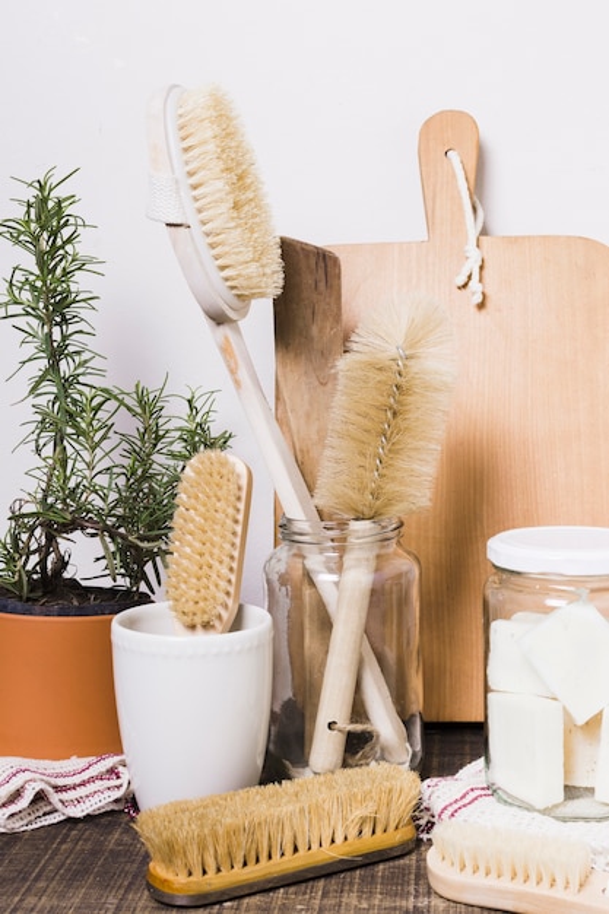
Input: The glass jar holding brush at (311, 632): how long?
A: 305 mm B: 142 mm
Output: B
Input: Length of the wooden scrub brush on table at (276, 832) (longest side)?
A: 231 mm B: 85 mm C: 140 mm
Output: C
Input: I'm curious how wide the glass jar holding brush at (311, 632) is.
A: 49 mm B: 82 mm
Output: B
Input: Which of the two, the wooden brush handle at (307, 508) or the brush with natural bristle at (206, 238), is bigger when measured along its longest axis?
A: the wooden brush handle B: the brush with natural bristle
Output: B
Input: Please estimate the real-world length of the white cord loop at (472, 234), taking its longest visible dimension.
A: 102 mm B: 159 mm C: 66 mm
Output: A
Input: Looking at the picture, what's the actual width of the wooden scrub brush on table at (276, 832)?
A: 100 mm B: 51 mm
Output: B
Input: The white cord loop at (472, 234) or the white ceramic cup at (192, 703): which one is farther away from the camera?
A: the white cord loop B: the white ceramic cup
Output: A
